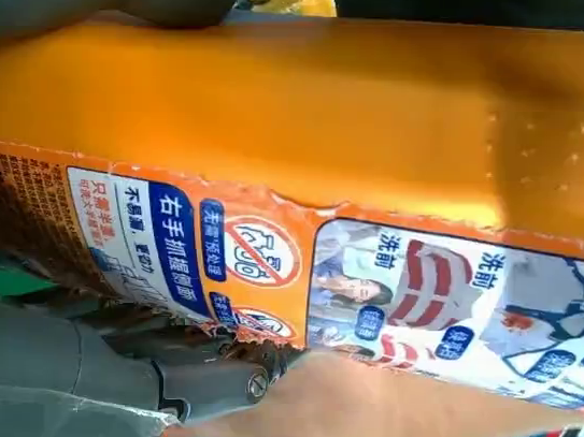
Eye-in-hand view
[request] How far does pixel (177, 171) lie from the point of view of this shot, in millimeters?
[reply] approximately 83 mm
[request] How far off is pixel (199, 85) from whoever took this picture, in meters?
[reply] approximately 0.084 m
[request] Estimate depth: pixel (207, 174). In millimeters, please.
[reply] approximately 82 mm
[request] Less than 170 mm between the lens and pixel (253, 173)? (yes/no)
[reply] yes
